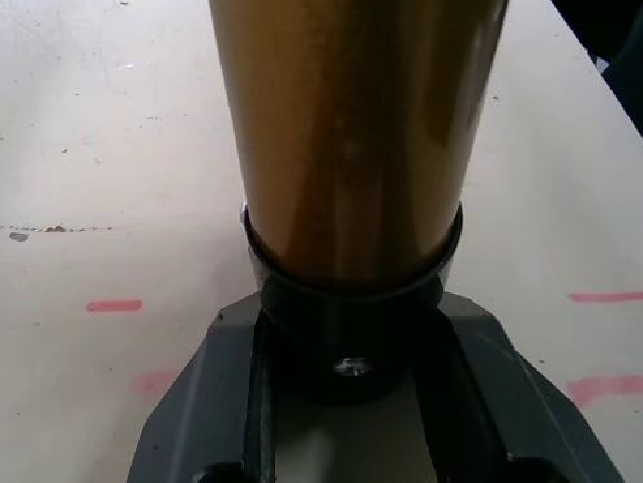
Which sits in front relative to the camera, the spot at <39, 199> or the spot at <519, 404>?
spot at <519, 404>
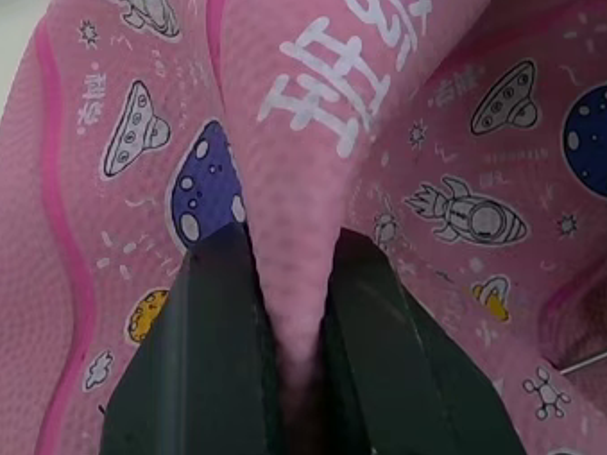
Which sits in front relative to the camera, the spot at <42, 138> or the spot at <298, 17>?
spot at <298, 17>
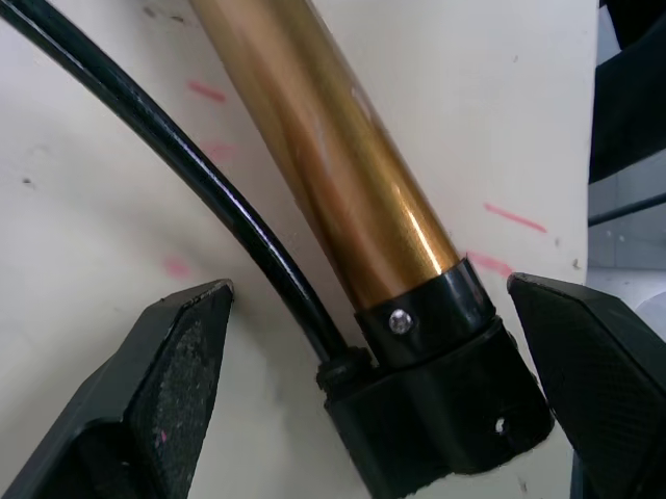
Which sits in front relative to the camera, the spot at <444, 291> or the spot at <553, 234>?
spot at <444, 291>
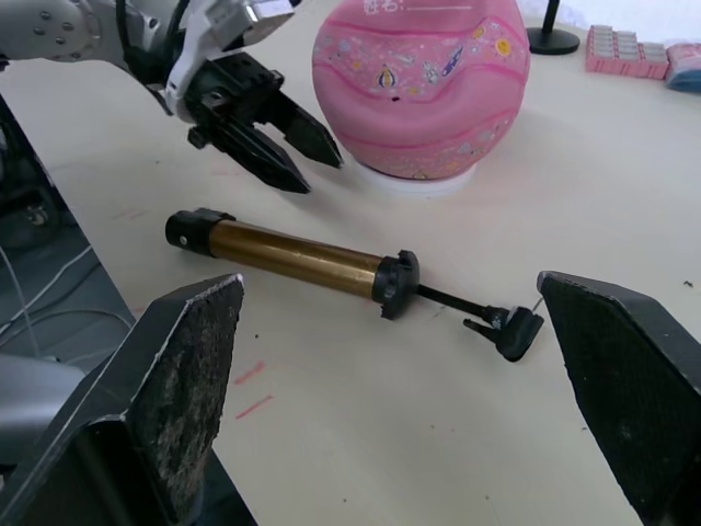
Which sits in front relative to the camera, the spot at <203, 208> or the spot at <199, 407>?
spot at <199, 407>
